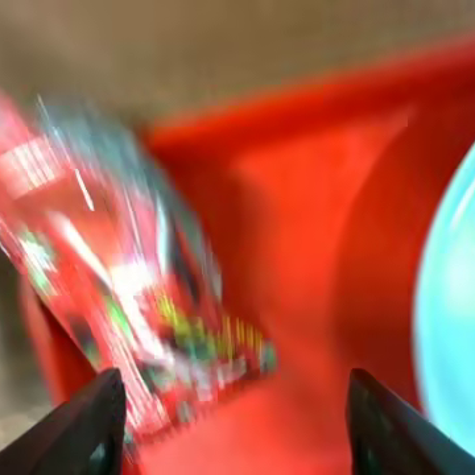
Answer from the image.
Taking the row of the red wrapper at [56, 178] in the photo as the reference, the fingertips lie below it.
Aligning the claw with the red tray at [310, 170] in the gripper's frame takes 0.02 meters right and 0.03 meters up.
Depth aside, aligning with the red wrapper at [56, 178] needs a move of 0.05 meters left and 0.04 meters up.
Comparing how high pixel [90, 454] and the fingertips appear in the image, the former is lower.
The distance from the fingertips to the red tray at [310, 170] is 0.08 meters.
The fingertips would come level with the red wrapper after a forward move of 0.04 meters.
